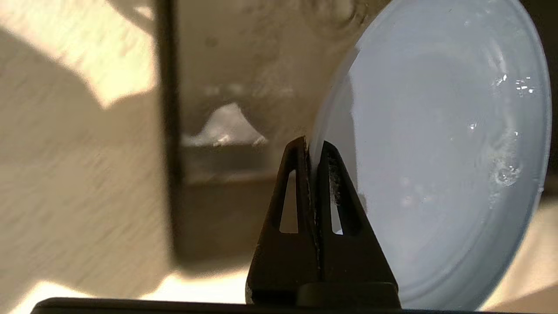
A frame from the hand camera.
> Camera-to-point at (146, 118) range?
15.4 centimetres
> Is the point at (469, 210) more distant from the camera than 9 centimetres? Answer yes or no.
yes
> Taking depth into account, what's the distance between the point at (58, 175) and the point at (469, 210)?
24.0 centimetres
> Is the distance from the camera to the point at (58, 175) greater than the distance to the point at (424, 192)? Answer yes or no.
no
